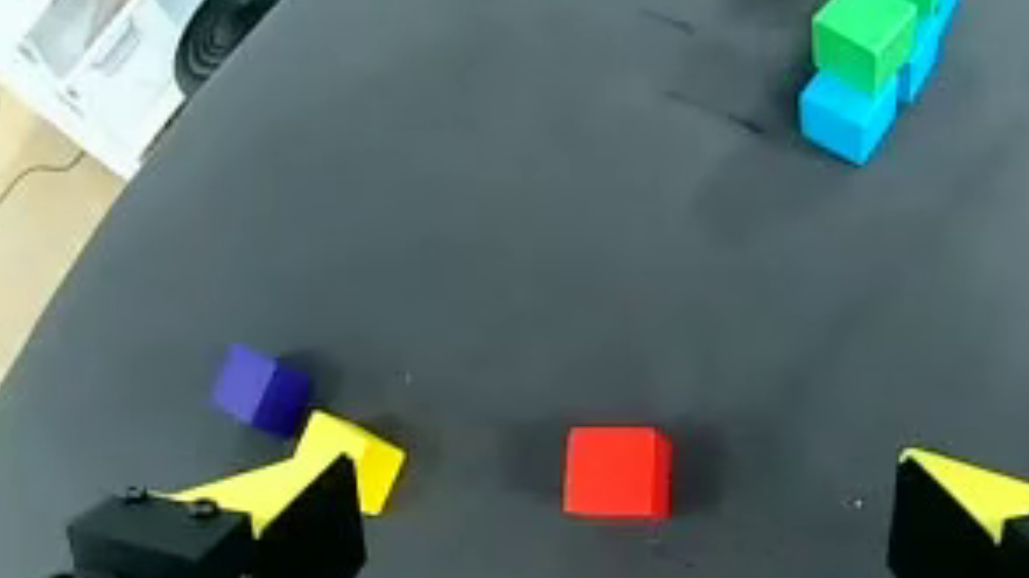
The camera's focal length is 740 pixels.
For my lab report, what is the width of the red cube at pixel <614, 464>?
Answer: ~0.034 m.
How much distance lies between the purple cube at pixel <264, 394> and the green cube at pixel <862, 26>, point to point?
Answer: ~0.281 m.
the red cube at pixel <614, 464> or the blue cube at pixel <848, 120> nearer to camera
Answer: The red cube.
